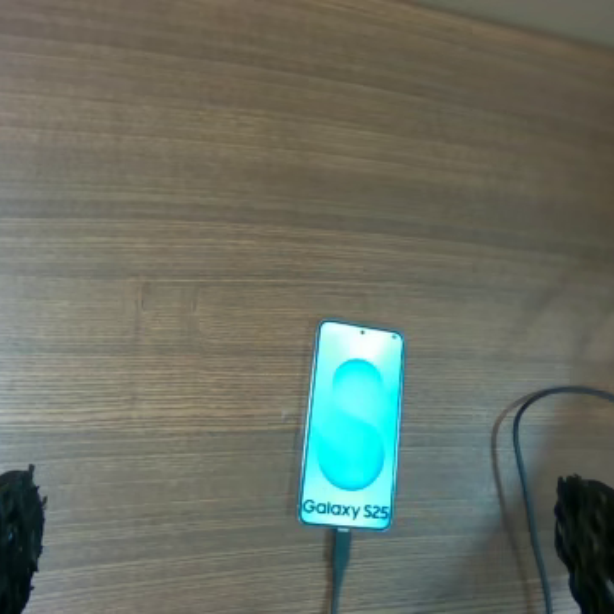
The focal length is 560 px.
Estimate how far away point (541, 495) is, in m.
0.44
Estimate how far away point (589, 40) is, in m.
0.57
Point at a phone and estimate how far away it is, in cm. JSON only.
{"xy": [355, 389], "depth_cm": 41.0}
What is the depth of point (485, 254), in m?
0.48
